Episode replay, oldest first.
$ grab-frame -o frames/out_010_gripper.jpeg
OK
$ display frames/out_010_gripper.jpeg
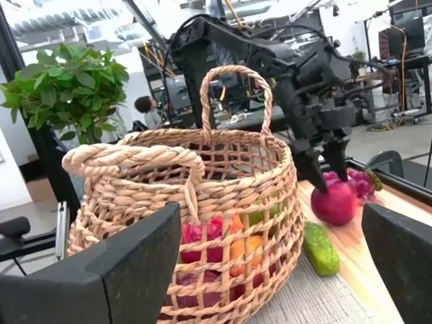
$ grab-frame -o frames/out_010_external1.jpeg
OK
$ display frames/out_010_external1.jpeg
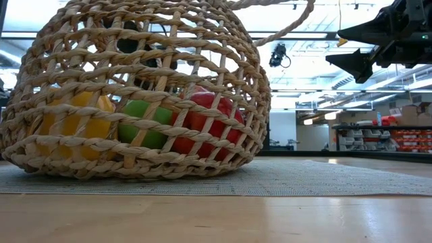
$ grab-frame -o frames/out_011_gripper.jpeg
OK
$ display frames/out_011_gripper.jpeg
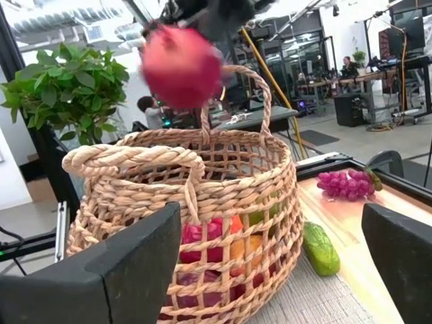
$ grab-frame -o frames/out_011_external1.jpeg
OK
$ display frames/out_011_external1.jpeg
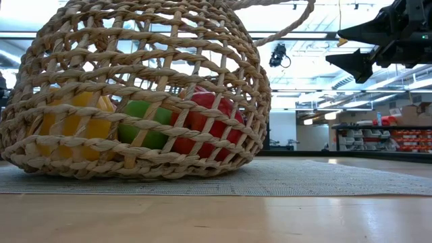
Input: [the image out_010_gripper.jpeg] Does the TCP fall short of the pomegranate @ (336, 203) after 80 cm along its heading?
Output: Nope.
